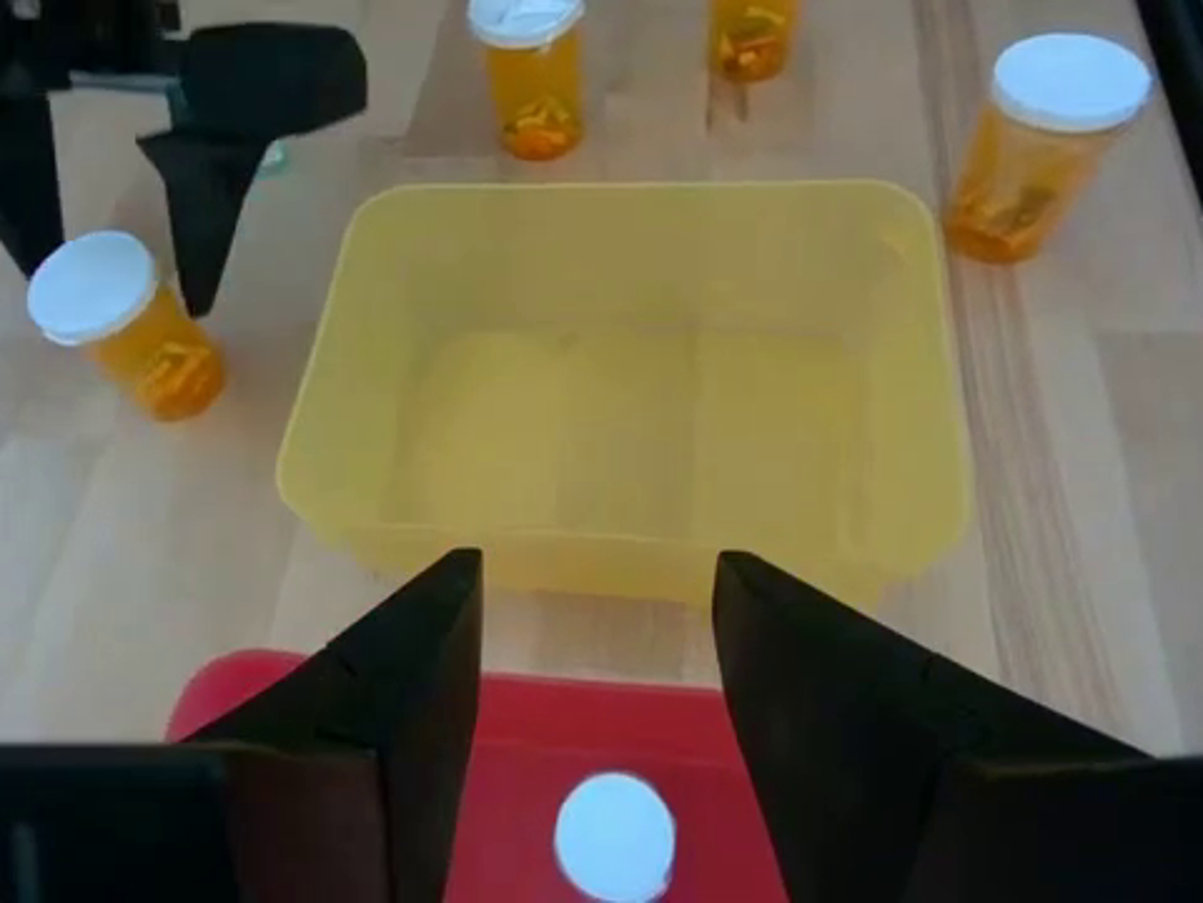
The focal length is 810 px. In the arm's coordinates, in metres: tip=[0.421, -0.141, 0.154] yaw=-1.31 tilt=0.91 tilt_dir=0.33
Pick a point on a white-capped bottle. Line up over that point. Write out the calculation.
White-capped bottle: at (615, 836)
Going straight down, the gripper lands at: (609, 757)
Error right in the picture: about 0.000 m
Error up in the picture: about -0.016 m
Picture right, in the arm's axes = (cos(yaw), sin(yaw)) = (cos(-1.31), sin(-1.31)) = (0.258, -0.966)
Picture up, in the arm's axes = (-sin(yaw), cos(yaw)) = (0.966, 0.258)
Move = error right * picture right + error up * picture up = 0.000 * (0.258, -0.966) + (-0.016) * (0.966, 0.258) = (-0.015, -0.004) m
Target = tip + move = (0.421, -0.141) + (-0.015, -0.004) = (0.406, -0.145) m
Length of the move = sqrt((-0.015)^2 + (-0.004)^2) = 0.016 m
Lined up to begin with (within 0.02 m)? 0.016 < 0.02, so yes
